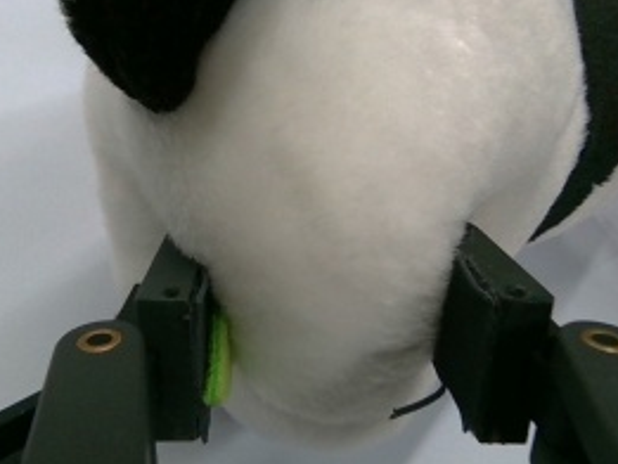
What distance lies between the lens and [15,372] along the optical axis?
141 millimetres

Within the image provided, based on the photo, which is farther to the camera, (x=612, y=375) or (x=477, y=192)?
(x=477, y=192)

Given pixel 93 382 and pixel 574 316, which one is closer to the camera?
pixel 93 382

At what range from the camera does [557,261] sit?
254 millimetres

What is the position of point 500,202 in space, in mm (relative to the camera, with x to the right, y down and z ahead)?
(36, -6, 99)

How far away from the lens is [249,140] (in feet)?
0.251

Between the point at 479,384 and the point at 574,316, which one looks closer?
the point at 479,384

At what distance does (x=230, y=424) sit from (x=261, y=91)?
112mm

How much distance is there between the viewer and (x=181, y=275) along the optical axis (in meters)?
0.082

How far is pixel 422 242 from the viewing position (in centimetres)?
8.2

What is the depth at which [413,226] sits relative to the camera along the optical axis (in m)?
0.080

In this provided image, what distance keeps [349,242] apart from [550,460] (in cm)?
4.0

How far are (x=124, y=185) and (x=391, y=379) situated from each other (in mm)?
63

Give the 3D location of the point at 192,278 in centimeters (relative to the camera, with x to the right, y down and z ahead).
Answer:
(-1.9, 0.7, 8.1)

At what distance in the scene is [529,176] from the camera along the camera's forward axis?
0.328 feet

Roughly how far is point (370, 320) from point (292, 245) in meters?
0.018

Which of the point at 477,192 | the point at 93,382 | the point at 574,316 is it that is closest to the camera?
the point at 93,382

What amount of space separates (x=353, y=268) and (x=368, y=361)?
19 millimetres

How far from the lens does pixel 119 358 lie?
6.6cm

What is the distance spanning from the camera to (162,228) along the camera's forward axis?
3.97 inches

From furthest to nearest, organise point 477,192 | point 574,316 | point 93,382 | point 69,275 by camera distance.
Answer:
point 574,316 > point 69,275 > point 477,192 > point 93,382

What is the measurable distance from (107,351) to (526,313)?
0.190 ft

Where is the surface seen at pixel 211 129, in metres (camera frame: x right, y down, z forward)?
(-0.015, -0.016, 0.078)
